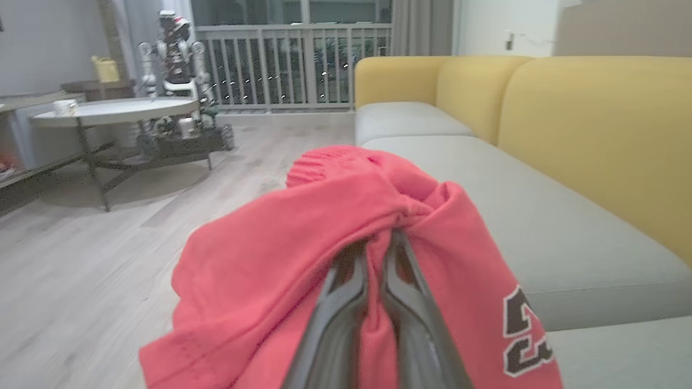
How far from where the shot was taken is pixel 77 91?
96.50 inches

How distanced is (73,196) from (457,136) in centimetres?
207.8

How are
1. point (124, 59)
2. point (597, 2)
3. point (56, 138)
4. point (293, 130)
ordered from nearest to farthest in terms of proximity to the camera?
point (597, 2), point (56, 138), point (124, 59), point (293, 130)

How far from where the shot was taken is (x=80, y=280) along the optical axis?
1.259m

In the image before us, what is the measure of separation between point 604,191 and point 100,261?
1686 millimetres

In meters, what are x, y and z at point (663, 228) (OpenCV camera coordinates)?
(0.663, 0.070, 0.677)

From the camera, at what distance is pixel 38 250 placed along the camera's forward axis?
147.6 centimetres

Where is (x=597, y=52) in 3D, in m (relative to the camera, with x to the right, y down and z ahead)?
(1.011, -0.576, 1.356)

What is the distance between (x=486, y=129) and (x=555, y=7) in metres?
0.669

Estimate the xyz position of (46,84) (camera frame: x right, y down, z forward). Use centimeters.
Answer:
(-198.0, -73.2, 245.2)

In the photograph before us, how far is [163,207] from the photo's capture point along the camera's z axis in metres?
1.853

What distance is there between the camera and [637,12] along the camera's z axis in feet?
3.741

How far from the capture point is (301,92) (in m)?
3.998

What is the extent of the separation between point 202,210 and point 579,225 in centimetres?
161.8

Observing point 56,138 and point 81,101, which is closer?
point 56,138

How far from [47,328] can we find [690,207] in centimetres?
160.4

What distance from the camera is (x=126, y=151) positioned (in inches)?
109.90

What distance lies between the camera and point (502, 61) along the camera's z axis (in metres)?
1.665

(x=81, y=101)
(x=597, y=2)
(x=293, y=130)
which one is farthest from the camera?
(x=293, y=130)

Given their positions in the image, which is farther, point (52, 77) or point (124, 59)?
point (124, 59)

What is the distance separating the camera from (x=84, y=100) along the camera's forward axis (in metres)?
2.377

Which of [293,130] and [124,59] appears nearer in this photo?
[124,59]

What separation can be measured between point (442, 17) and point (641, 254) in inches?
134.79
